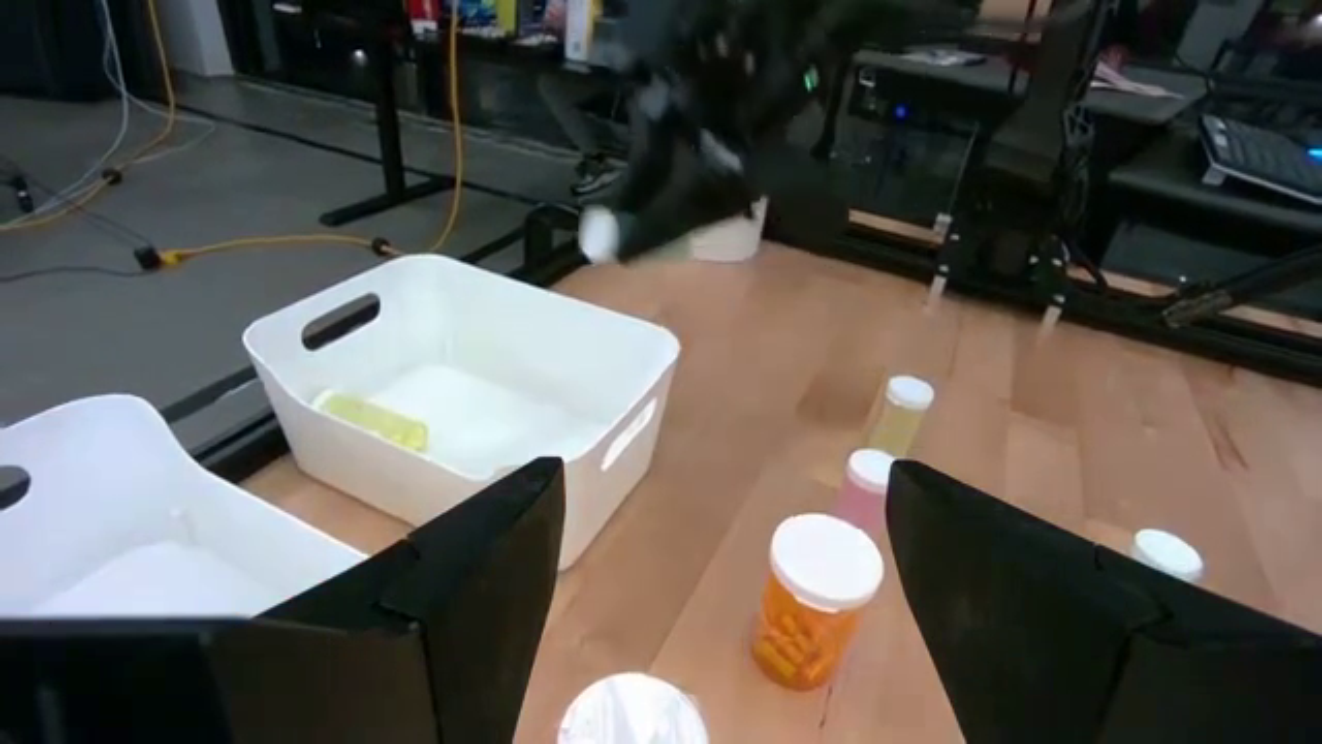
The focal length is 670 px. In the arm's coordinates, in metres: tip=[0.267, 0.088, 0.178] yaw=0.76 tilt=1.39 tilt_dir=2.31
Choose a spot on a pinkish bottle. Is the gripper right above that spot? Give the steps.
Pinkish bottle: pixel (860, 503)
Spot straight below the gripper: below the image
Error right in the image ~ 0.101 m
Error up in the image ~ 0.162 m
Image right, in the arm's axes = (cos(yaw), sin(yaw)) = (cos(0.76), sin(0.76)) = (0.725, 0.689)
Image up, in the arm's axes = (-sin(yaw), cos(yaw)) = (-0.689, 0.725)
Move = error right * image right + error up * image up = 0.101 * (0.725, 0.689) + 0.162 * (-0.689, 0.725) = (-0.038, 0.187) m
Target = tip + move = (0.267, 0.088) + (-0.038, 0.187) = (0.229, 0.275) m
Distance to move = sqrt((-0.038)**2 + 0.187**2) = 0.191 m
Lined up (within 0.02 m)? 0.191 >= 0.02, so no
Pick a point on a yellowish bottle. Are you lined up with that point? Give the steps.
Yellowish bottle: pixel (911, 395)
Spot straight below the gripper: below the image
Error right in the image ~ 0.145 m
Error up in the image ~ 0.240 m
Image right, in the arm's axes = (cos(yaw), sin(yaw)) = (cos(0.76), sin(0.76)) = (0.725, 0.689)
Image up, in the arm's axes = (-sin(yaw), cos(yaw)) = (-0.689, 0.725)
Move = error right * image right + error up * image up = 0.145 * (0.725, 0.689) + 0.240 * (-0.689, 0.725) = (-0.060, 0.274) m
Target = tip + move = (0.267, 0.088) + (-0.060, 0.274) = (0.207, 0.362) m
Distance to move = sqrt((-0.060)**2 + 0.274**2) = 0.280 m
Lined up (within 0.02 m)? 0.280 >= 0.02, so no
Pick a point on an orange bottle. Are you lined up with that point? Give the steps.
Orange bottle: pixel (829, 569)
Spot straight below the gripper: below the image
Error right in the image ~ 0.067 m
Error up in the image ~ 0.100 m
Image right, in the arm's axes = (cos(yaw), sin(yaw)) = (cos(0.76), sin(0.76)) = (0.725, 0.689)
Image up, in the arm's axes = (-sin(yaw), cos(yaw)) = (-0.689, 0.725)
Move = error right * image right + error up * image up = 0.067 * (0.725, 0.689) + 0.100 * (-0.689, 0.725) = (-0.020, 0.119) m
Target = tip + move = (0.267, 0.088) + (-0.020, 0.119) = (0.247, 0.207) m
Distance to move = sqrt((-0.020)**2 + 0.119**2) = 0.121 m
Lined up (within 0.02 m)? 0.121 >= 0.02, so no
